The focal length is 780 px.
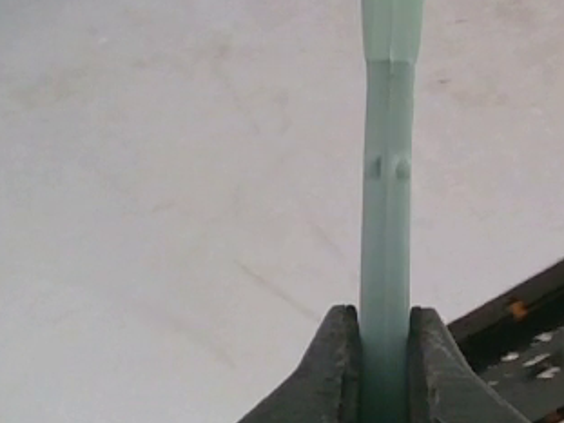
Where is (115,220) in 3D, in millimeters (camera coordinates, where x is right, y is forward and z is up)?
(-64, 320, -4)

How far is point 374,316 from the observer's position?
12.3 centimetres

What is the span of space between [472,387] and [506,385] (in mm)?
265

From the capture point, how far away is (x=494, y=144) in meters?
0.310

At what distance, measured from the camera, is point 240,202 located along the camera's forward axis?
31.8cm

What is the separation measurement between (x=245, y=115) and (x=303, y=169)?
31 mm

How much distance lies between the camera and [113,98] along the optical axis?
305 millimetres

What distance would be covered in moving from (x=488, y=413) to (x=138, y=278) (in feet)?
0.830

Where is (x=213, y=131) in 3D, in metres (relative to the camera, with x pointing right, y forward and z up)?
(-0.025, 0.309, 0.031)

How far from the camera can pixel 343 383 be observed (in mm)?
101

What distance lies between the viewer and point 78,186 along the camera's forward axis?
316 mm

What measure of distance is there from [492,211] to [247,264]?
0.342ft

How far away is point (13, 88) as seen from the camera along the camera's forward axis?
11.95 inches

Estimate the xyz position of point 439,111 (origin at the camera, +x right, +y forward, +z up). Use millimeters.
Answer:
(63, 305, 40)

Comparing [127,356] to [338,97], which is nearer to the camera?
[338,97]

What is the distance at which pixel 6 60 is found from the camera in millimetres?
300

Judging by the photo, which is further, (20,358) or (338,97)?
(20,358)

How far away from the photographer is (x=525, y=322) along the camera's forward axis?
338mm

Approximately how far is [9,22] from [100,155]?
56 millimetres

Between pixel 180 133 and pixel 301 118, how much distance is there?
0.047 metres
